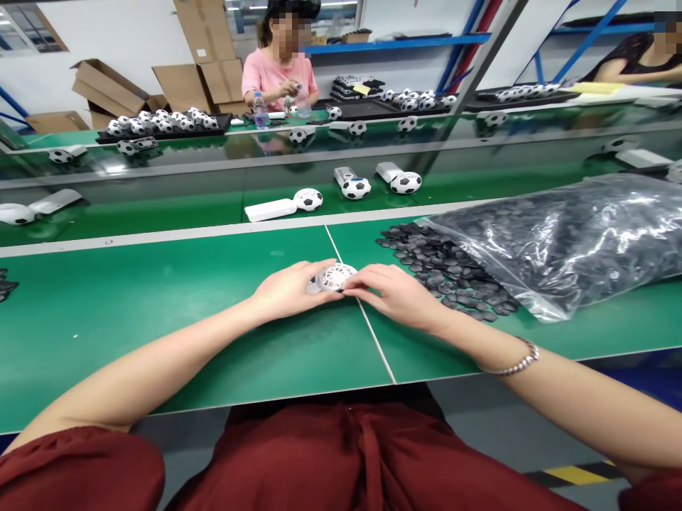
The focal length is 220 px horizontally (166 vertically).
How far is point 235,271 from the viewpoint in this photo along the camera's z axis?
13.71 inches

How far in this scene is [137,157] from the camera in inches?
26.11

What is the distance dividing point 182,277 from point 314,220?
0.947 ft

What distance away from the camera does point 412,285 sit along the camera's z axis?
27.2 cm

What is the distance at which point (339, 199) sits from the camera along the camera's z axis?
592 mm

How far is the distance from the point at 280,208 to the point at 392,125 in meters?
0.759

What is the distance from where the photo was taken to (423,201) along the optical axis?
1.892ft

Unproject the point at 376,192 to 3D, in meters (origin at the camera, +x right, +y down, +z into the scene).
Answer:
(0.091, -0.228, 0.630)

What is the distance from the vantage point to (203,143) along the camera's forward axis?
0.879 meters

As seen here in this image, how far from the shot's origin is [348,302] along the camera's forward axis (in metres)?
0.337

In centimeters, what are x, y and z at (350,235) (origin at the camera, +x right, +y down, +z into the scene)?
(1.6, -5.2, 45.3)

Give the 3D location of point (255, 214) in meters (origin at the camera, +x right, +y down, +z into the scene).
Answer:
(-0.180, -0.114, 0.438)

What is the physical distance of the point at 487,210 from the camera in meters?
0.448

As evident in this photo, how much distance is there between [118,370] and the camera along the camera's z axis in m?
0.161
